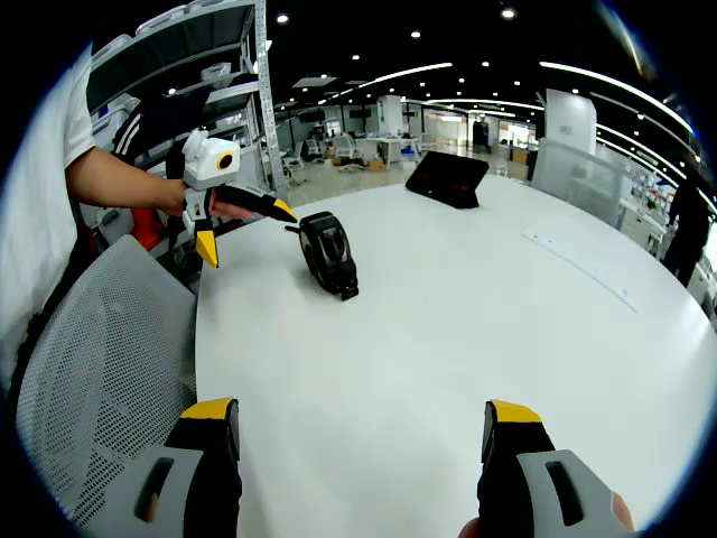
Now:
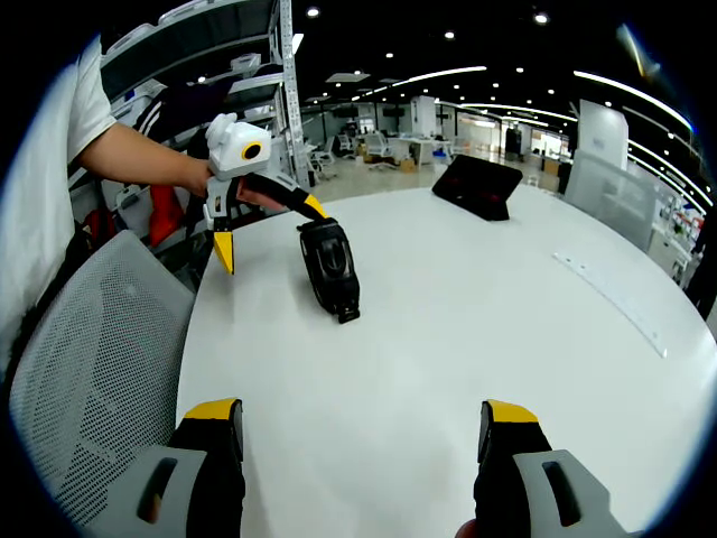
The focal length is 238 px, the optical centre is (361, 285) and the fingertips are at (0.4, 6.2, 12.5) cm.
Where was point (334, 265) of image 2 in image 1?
[335, 249]
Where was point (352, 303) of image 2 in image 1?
[352, 283]
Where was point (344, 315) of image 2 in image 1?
[346, 292]
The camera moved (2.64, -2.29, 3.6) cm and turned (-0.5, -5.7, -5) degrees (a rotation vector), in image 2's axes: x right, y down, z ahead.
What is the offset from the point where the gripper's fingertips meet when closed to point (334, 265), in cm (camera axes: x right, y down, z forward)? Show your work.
Match in image 1: (335, 249)
Lens distortion: small
Without the rotation = (335, 249) rotated by (0.5, 5.7, 5) degrees = (362, 246)
Shift in x = 362 − 334 = 28 px
Pixels from centre = 362 − 361 = 1 px
Depth = (focal length × move right − pixels from centre × move ahead) ÷ shift = (238 × 2.64 − 1 × 3.6) ÷ 28 = (628.32 − 3.6) ÷ 28 = 624.72 ÷ 28 = 22.3 cm
Right of the camera = (x − centre x) × depth ÷ focal length = (334 − 361) × 22.3 ÷ 238 = -2.5 cm
Down from the camera = (y − centre y) × depth ÷ focal length = (265 − 285) × 22.3 ÷ 238 = -1.9 cm
Offset = (right, down, depth) − fingertips = (-2.5, -1.9, 22.3) − (0.4, 6.2, 12.5) = (-2.9, -8.1, 9.8) cm
Is that point where the fingertips would close? no
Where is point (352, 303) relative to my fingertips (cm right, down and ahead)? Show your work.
Match in image 1: (352, 283)
Lens distortion: small
Without the rotation = (352, 283) rotated by (0.5, 5.7, 5) degrees = (376, 281)
Shift in x = 376 − 352 = 24 px
Pixels from centre = 376 − 361 = 15 px
Depth = (focal length × move right − pixels from centre × move ahead) ÷ shift = (238 × 2.64 − 15 × 3.6) ÷ 24 = (628.32 − 54) ÷ 24 = 574.32 ÷ 24 = 23.9 cm
Right of the camera = (x − centre x) × depth ÷ focal length = (352 − 361) × 23.9 ÷ 238 = -0.9 cm
Down from the camera = (y − centre y) × depth ÷ focal length = (303 − 285) × 23.9 ÷ 238 = 1.8 cm
Offset = (right, down, depth) − fingertips = (-0.9, 1.8, 23.9) − (0.4, 6.2, 12.5) = (-1.3, -4.4, 11.4) cm
Is that point where the fingertips would close? no
